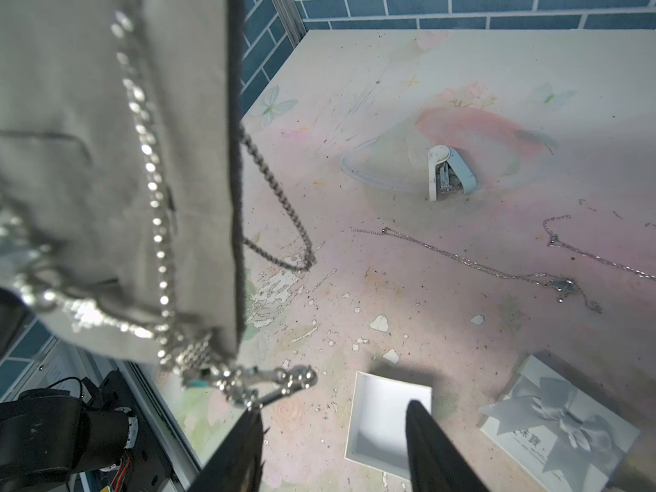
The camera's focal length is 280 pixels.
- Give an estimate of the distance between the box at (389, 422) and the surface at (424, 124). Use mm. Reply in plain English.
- distance from the box at (389, 422) to the surface at (424, 124) is roughly 376 mm
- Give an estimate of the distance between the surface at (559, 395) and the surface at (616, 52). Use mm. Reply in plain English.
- distance from the surface at (559, 395) to the surface at (616, 52) is roughly 413 mm
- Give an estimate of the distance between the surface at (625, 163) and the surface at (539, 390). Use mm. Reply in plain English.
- distance from the surface at (625, 163) to the surface at (539, 390) is roughly 249 mm
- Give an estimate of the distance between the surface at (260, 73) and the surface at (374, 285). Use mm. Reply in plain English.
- distance from the surface at (260, 73) to the surface at (374, 285) is roughly 583 mm
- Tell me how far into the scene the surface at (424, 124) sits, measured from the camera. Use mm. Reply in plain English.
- Measured from the camera, the surface at (424, 124) is 423 mm away.
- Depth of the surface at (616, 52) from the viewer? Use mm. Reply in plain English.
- The depth of the surface at (616, 52) is 363 mm.
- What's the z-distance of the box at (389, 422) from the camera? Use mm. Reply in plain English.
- The camera sees the box at (389, 422) at a depth of 270 mm.
